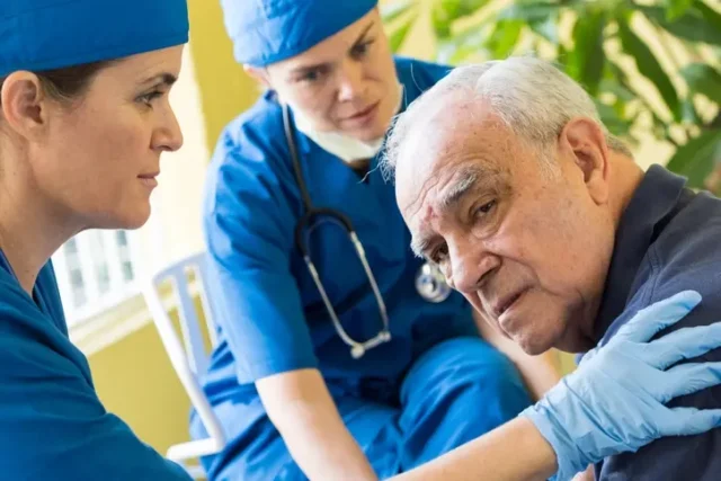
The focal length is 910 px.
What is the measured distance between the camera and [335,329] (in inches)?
69.0

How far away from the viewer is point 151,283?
1909 mm

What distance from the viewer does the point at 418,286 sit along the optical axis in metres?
1.77

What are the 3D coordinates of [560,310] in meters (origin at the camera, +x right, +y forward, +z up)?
(0.24, 1.09, -0.08)

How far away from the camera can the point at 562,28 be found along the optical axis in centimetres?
298

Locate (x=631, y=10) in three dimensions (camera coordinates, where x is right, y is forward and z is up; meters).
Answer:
(0.65, 2.18, 0.55)

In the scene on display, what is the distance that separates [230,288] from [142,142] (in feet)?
1.66

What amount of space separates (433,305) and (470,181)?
29.7 inches

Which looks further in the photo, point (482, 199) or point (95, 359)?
point (95, 359)

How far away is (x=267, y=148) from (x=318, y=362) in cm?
42

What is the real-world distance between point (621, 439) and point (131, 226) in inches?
26.0

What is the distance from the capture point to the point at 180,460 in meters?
2.12

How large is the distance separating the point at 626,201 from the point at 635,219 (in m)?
0.04

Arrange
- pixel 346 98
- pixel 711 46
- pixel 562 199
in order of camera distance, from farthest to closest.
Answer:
pixel 711 46 → pixel 346 98 → pixel 562 199

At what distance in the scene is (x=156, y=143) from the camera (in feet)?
3.89

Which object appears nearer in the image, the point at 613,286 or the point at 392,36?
the point at 613,286

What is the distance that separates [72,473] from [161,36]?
0.53m

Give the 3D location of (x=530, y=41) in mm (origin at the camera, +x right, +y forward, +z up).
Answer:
(486, 2623, 572)

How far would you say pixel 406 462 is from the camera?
1593mm

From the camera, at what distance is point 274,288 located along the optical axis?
1.59 m

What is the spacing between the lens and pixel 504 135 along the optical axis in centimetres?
105

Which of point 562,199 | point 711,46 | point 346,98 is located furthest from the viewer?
point 711,46

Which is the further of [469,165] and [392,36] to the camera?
[392,36]
